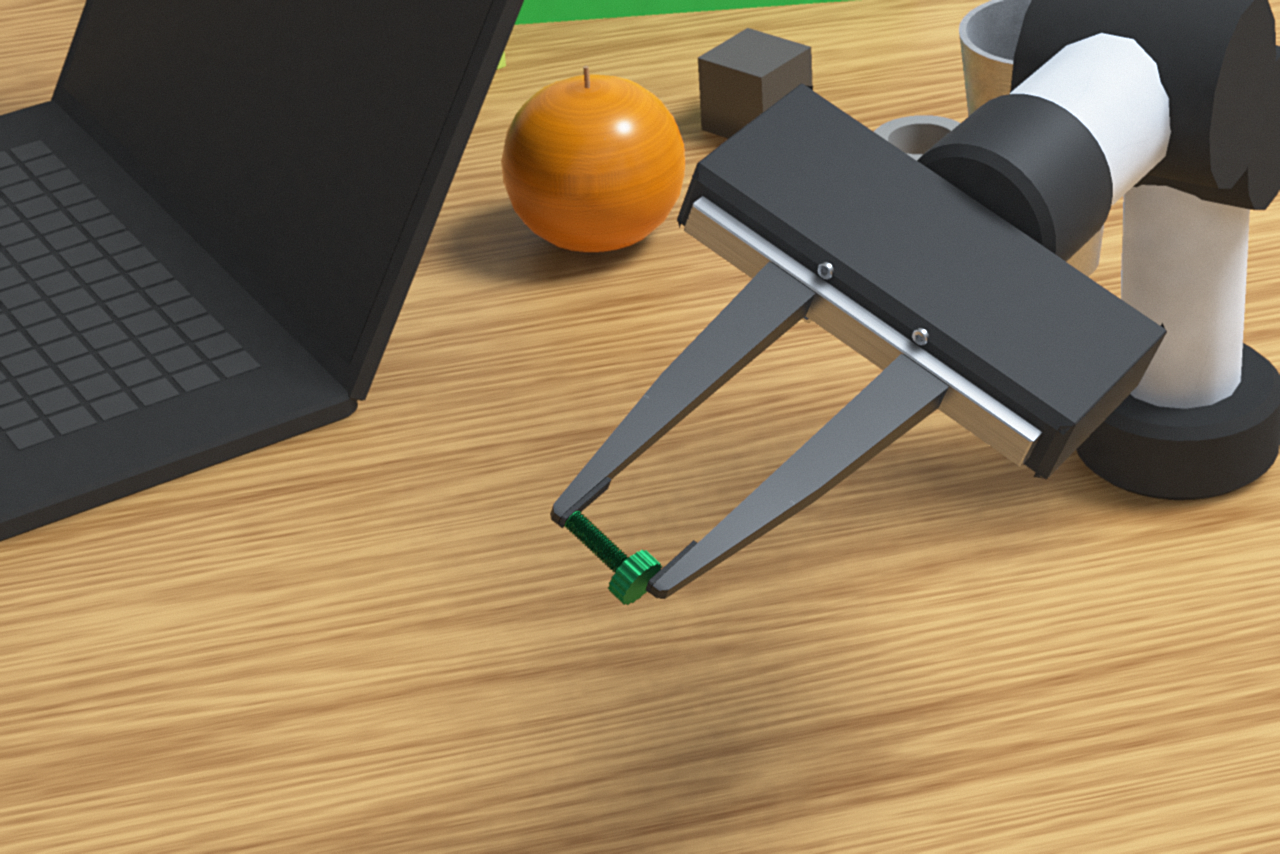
The image puts the block at (748, 78) at a depth of 1.45m.
Given the spot at (1071, 196) and the bolt at (625, 568), the farther one from the lens is the spot at (1071, 196).
Between the spot at (752, 35) and the spot at (689, 370), the one more in the foreground is the spot at (689, 370).
Measured from the camera, the spot at (484, 125) is 1.51m away.
The distance between the lens and the spot at (1042, 495) is 1.21m.
From where the picture was taken, the spot at (763, 103) is about 1.46m away.
